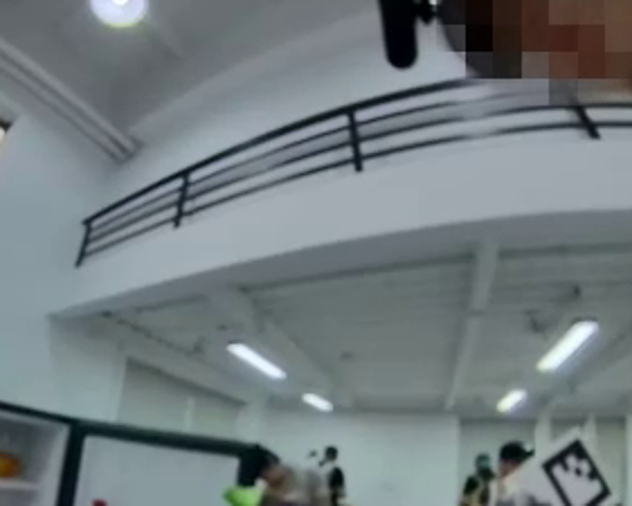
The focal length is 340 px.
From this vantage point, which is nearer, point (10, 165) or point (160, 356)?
point (10, 165)

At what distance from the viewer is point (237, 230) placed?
2.339m

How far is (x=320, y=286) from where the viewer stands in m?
2.975

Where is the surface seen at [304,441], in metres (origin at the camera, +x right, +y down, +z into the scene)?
(-0.039, 3.436, 5.739)

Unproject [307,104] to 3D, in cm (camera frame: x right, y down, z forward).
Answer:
(-3.3, -132.9, 319.4)

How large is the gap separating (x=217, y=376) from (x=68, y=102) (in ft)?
14.402

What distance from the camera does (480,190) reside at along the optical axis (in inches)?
75.56

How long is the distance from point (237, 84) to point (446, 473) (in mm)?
6379

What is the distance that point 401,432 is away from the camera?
561.6 cm

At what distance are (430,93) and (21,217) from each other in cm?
389.3

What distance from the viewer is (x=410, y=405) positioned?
5.609 m

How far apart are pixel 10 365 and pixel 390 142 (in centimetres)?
374.9

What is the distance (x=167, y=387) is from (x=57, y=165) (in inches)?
130.43

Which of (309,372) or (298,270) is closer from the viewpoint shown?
(298,270)

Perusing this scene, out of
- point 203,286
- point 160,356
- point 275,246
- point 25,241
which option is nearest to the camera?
point 275,246

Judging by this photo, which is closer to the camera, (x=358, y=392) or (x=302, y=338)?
(x=302, y=338)

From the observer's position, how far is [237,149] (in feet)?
9.967

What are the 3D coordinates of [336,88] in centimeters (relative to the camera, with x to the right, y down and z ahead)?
(23.0, -146.5, 320.4)

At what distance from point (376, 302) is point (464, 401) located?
349.6 cm

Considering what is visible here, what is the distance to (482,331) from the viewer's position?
3.406 m

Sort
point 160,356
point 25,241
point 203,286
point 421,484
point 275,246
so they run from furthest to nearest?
point 421,484 → point 160,356 → point 25,241 → point 203,286 → point 275,246

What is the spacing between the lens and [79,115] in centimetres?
359.5

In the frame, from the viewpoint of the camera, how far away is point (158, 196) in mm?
3083
